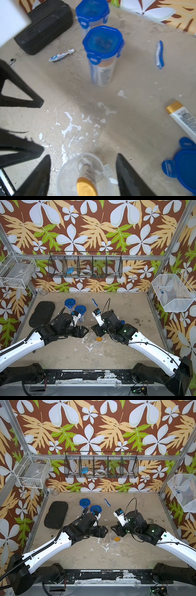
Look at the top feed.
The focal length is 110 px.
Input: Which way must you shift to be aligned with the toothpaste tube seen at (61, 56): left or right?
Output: left
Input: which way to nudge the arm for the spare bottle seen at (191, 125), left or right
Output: right
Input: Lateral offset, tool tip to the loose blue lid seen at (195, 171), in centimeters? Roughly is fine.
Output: right 25 cm
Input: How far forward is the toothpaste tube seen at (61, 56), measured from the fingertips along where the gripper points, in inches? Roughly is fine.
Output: 15 in
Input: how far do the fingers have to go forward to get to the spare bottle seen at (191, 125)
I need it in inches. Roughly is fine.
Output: 6 in
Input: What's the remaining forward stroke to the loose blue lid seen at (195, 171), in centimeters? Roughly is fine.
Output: 9 cm
